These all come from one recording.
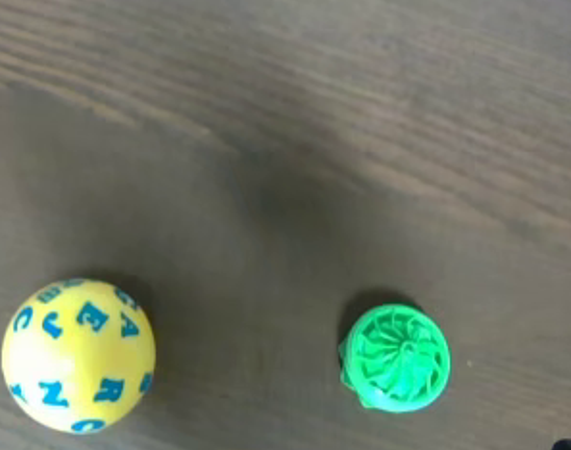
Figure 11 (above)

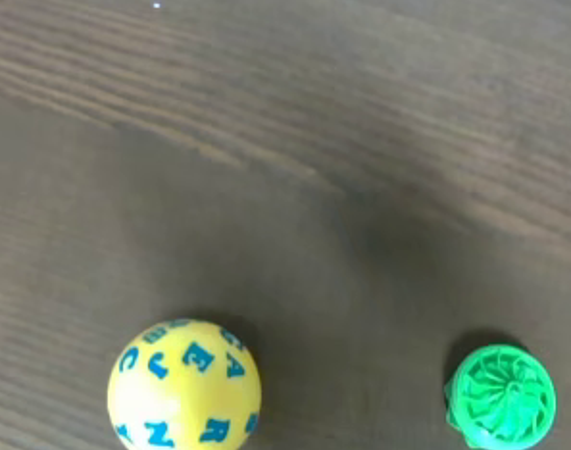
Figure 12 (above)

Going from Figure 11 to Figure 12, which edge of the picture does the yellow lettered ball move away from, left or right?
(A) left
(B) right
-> (A)
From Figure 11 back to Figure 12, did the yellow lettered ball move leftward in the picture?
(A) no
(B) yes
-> (A)
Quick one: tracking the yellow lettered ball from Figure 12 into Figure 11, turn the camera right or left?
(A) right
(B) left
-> (B)
